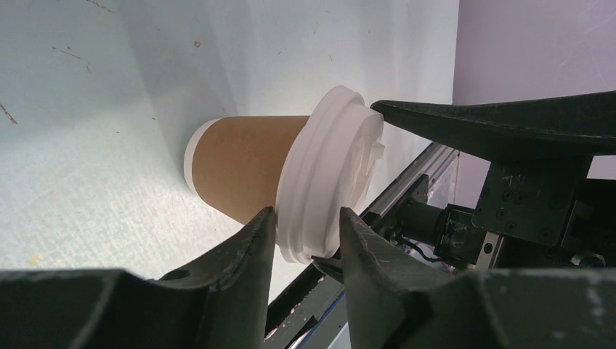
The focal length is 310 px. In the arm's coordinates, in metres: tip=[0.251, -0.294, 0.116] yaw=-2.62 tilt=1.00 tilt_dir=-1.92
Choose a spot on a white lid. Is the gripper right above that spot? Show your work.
White lid: pixel (336, 148)
Where the gripper would land: (187, 171)
Gap right in the image: about 0.000 m
Gap up in the image: about 0.034 m
Image right, in the arm's axes = (cos(yaw), sin(yaw)) = (cos(-2.62), sin(-2.62)) = (-0.867, -0.498)
Image up, in the arm's axes = (-sin(yaw), cos(yaw)) = (0.498, -0.867)
Move = gap right * image right + gap up * image up = 0.000 * (-0.867, -0.498) + 0.034 * (0.498, -0.867) = (0.017, -0.029) m
Goal = tip + move = (0.251, -0.294) + (0.017, -0.029) = (0.268, -0.323) m
Length of the move = sqrt(0.017^2 + (-0.029)^2) = 0.034 m
Lined up (within 0.02 m)? 0.034 >= 0.02, so no
